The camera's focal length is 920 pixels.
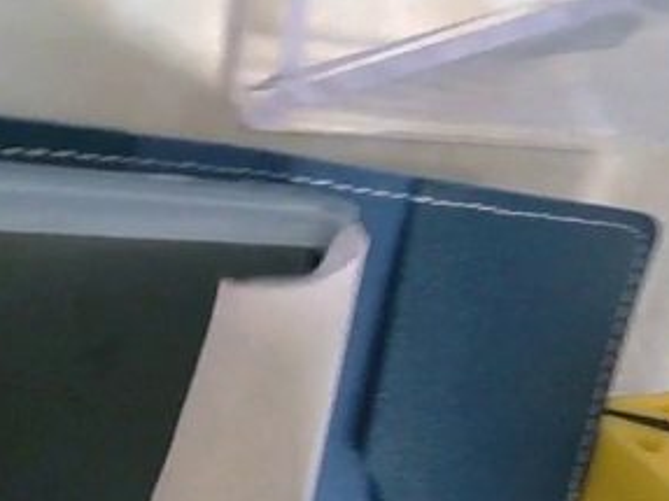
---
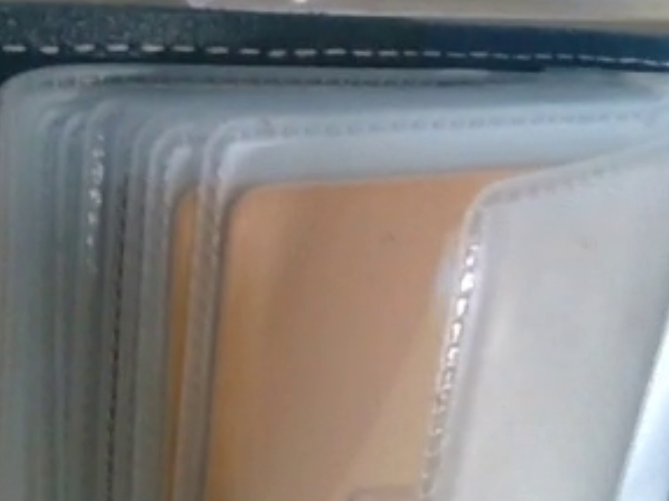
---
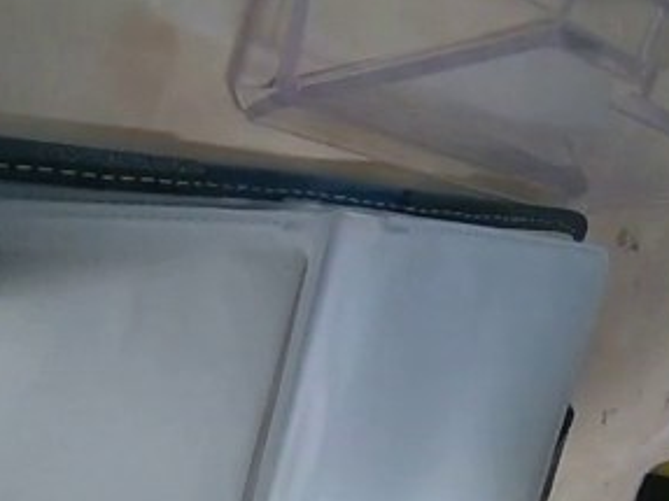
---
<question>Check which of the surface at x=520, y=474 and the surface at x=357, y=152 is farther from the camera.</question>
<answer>surface at x=520, y=474</answer>
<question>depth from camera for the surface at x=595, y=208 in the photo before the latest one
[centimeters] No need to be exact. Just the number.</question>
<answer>11</answer>
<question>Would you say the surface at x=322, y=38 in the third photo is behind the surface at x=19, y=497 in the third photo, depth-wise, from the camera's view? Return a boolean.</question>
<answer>true</answer>
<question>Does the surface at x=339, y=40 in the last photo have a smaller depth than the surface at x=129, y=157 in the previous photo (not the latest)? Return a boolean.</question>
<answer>false</answer>
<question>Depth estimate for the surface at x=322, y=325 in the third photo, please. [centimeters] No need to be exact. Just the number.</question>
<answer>14</answer>
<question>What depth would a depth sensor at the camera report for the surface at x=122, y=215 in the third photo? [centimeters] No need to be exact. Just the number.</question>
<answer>11</answer>
